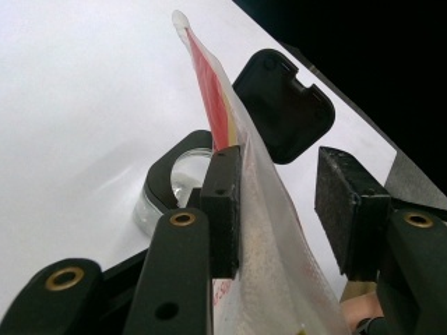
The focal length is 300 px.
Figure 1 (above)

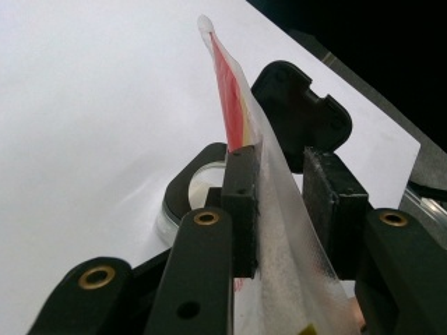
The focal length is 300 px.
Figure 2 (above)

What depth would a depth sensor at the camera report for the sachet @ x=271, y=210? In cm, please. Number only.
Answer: 8.7
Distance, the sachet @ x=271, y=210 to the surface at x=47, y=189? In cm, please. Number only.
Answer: 24.6
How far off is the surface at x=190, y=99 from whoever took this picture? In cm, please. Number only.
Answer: 35.1
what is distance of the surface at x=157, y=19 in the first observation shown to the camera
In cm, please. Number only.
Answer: 38.9
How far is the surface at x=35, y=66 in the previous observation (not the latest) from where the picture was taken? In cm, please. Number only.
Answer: 30.6
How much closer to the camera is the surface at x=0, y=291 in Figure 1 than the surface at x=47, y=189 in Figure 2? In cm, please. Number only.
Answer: 4.7
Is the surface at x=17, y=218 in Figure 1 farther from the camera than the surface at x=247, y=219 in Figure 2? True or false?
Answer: true
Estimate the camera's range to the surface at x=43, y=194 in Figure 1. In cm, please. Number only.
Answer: 26.1
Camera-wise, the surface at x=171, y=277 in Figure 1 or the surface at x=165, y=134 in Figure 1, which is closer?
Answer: surface at x=171, y=277 in Figure 1
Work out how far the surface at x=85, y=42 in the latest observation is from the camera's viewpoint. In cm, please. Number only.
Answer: 34.3
